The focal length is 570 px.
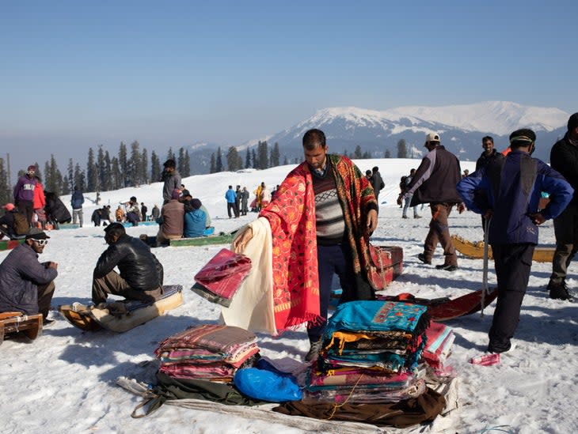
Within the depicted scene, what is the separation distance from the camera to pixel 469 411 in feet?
13.3

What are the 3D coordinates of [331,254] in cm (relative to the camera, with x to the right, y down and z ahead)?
(36, 32, 491)

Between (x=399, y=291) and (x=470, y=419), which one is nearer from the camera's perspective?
(x=470, y=419)

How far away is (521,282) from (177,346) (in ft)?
9.73

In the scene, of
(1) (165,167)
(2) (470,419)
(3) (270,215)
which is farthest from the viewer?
(1) (165,167)

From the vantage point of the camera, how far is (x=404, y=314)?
170 inches

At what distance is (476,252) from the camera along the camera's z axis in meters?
9.41

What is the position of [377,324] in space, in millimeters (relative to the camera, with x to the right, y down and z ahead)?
(644, 785, 4188)

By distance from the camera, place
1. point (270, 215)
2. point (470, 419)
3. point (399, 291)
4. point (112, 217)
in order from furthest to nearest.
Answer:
point (112, 217) > point (399, 291) > point (270, 215) > point (470, 419)

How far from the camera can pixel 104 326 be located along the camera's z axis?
649 centimetres

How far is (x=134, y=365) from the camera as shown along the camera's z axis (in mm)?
5516

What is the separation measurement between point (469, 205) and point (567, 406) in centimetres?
198

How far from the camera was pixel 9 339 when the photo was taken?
6602 millimetres

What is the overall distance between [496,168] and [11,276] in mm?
5179

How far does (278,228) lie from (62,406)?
2324 millimetres

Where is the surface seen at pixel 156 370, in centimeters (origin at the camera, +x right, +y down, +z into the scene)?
(-121, 140, 525)

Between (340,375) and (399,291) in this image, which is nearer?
(340,375)

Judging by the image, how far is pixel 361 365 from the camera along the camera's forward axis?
4172 mm

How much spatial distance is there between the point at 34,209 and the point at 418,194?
12.4 m

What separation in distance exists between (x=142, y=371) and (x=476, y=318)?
3464 mm

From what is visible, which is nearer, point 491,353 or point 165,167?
point 491,353

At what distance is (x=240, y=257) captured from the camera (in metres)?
4.68

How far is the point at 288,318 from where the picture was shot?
4906 millimetres
